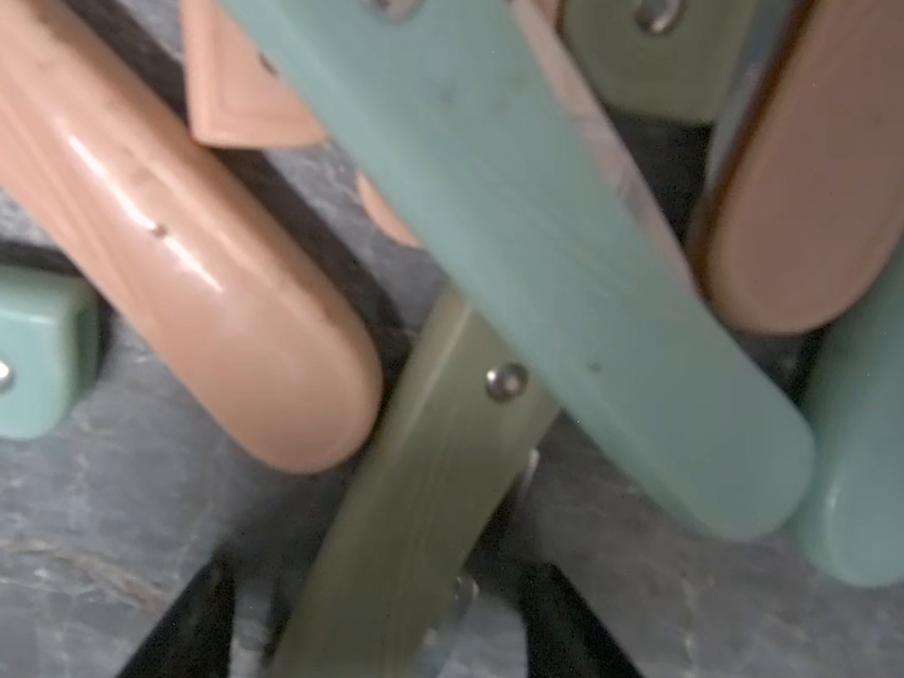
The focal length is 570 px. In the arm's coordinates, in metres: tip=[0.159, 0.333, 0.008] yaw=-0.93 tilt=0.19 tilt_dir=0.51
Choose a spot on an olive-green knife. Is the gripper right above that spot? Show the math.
Olive-green knife: at (397, 546)
Where the gripper would land: (391, 588)
Error right in the image ≈ 0.001 m
Error up in the image ≈ 0.016 m
Image right, in the arm's axes = (cos(yaw), sin(yaw)) = (cos(-0.93), sin(-0.93)) = (0.598, -0.802)
Image up, in the arm's axes = (-sin(yaw), cos(yaw)) = (0.802, 0.598)
Move = error right × image right + error up × image up = 0.001 × (0.598, -0.802) + 0.016 × (0.802, 0.598) = (0.013, 0.009) m
New position = tip + move = (0.159, 0.333) + (0.013, 0.009) = (0.172, 0.342) m
Distance to move = √(0.013² + 0.009²) = 0.016 m
Lined up (within 0.02 m)? 0.016 < 0.02, so yes
